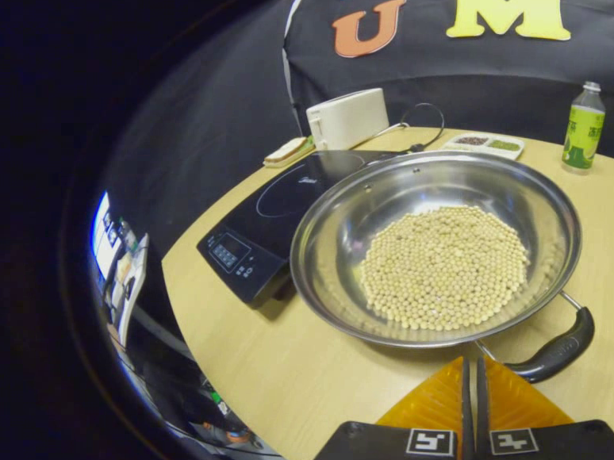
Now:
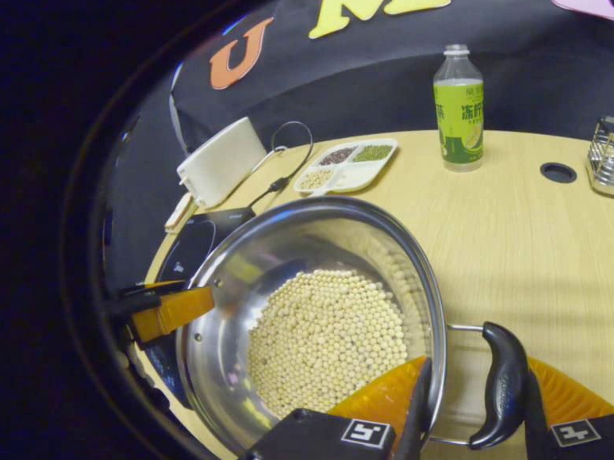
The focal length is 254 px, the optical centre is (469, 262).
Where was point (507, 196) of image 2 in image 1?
[608, 197]
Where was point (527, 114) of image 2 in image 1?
out of view
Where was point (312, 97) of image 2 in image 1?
[443, 89]
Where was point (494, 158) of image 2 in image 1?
[597, 171]
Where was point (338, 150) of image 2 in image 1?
[470, 137]
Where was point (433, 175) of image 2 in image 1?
[554, 173]
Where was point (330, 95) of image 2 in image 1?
[460, 92]
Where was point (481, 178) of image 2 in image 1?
[589, 182]
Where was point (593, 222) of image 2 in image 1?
out of view
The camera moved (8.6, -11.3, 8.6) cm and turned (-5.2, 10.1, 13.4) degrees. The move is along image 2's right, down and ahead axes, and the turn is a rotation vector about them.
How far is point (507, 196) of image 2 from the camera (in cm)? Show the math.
Same point in image 1: (608, 197)
Lens distortion: too large to triangulate
Depth ≈ 32.1 cm
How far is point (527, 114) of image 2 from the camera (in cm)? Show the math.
Same point in image 1: out of view, so can't triangulate
Depth ≈ 48.6 cm
